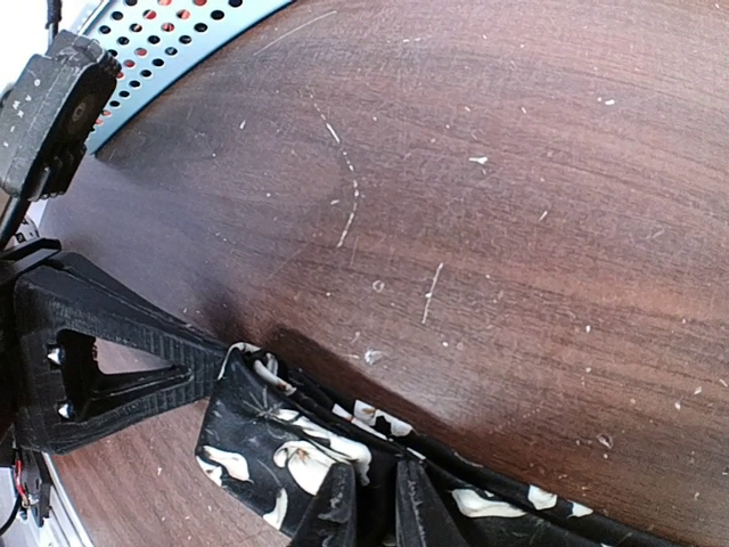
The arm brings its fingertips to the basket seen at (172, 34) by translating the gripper 12.6 centimeters left, 14.8 centimeters up and 17.1 centimeters forward.
